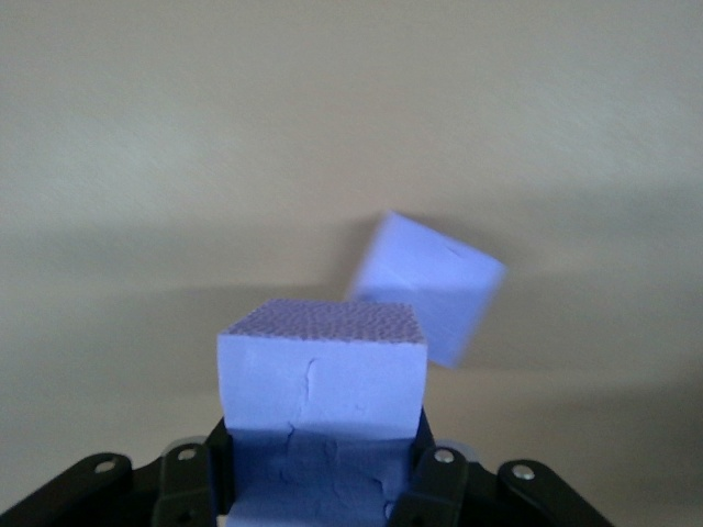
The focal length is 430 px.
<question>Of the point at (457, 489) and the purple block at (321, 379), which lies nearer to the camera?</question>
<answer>The point at (457, 489), by the look of it.</answer>
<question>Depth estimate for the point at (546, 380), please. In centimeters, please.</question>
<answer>The point at (546, 380) sits about 27.6 cm away.</answer>
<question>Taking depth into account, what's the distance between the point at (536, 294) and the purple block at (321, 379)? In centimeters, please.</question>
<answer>About 19.0 cm apart.</answer>
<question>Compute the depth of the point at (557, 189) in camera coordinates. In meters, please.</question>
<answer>Estimated at 0.252 m.</answer>
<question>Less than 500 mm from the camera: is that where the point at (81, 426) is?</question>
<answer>Yes</answer>
